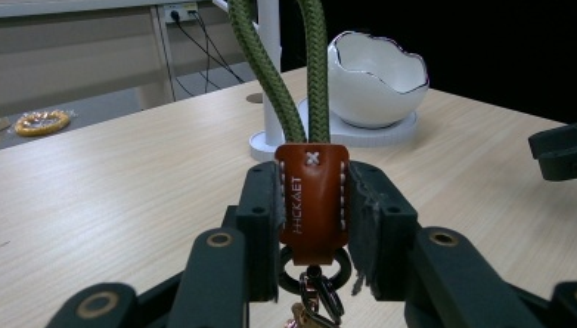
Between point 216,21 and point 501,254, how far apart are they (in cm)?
167.2

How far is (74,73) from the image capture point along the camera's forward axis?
1.336 meters

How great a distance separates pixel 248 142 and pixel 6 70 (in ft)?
4.314

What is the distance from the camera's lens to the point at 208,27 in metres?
1.614

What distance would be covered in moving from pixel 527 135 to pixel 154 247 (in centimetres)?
46.6

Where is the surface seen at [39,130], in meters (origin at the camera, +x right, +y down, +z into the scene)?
(-1.388, -0.185, 1.766)

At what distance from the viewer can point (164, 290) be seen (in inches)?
2.67

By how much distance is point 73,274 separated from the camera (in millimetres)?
232

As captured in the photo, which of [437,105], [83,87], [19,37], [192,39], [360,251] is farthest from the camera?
[192,39]

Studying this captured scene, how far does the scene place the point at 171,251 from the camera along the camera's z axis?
0.251 metres

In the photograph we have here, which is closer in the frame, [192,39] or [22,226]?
[22,226]

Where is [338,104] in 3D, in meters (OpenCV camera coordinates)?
(0.060, -0.072, 0.385)

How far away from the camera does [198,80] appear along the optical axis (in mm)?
2132

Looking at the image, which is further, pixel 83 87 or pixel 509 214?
pixel 83 87

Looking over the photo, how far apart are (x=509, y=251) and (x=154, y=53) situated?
5.273 feet

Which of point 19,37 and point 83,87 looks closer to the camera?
point 19,37

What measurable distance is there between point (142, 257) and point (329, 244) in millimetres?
200

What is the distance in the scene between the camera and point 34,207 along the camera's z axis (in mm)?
297

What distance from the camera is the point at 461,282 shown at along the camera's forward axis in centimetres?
5.7

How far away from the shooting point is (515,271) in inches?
9.25

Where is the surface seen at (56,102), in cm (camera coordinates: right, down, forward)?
(-98.3, -26.0, 134.7)

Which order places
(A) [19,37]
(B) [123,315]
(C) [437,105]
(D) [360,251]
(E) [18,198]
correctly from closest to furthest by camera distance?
(B) [123,315]
(D) [360,251]
(E) [18,198]
(C) [437,105]
(A) [19,37]

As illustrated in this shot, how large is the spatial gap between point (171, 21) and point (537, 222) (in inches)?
62.34
